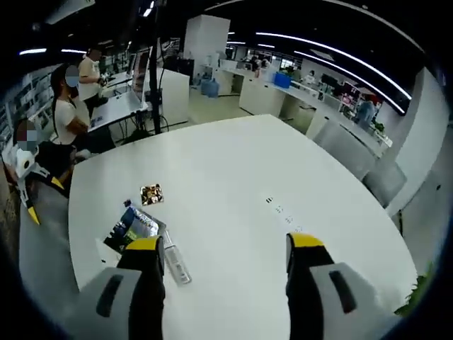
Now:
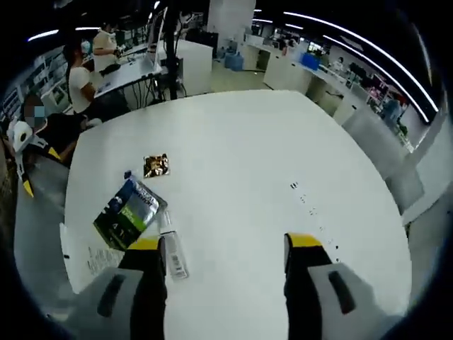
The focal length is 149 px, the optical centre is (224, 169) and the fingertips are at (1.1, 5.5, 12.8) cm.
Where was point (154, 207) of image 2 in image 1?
[155, 229]
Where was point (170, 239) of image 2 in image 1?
[172, 252]
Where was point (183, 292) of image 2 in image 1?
[188, 296]
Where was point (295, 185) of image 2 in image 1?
[270, 200]
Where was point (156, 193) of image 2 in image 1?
[155, 217]
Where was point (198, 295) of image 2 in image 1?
[201, 296]
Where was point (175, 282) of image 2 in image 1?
[179, 286]
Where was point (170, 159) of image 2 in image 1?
[163, 188]
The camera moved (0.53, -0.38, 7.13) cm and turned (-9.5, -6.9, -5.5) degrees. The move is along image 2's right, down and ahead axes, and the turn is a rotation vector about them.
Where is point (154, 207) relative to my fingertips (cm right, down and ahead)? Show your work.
Same point in image 1: (155, 229)
Lens distortion: too large to triangulate
Depth: about 26.6 cm
Right of the camera: about -13.9 cm
Down from the camera: about 7.6 cm
Offset = (right, down, depth) - fingertips = (-13.9, 7.6, 26.6) - (1.1, 5.5, 12.8) = (-15.0, 2.1, 13.8) cm
Between the fingers? no
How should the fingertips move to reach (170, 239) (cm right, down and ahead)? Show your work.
Same point in image 1: (172, 252)
Lens distortion: too large to triangulate
Depth: about 21.3 cm
Right of the camera: about -8.9 cm
Down from the camera: about 11.4 cm
Offset = (right, down, depth) - fingertips = (-8.9, 11.4, 21.3) - (1.1, 5.5, 12.8) = (-10.0, 5.9, 8.5) cm
Between the fingers? no
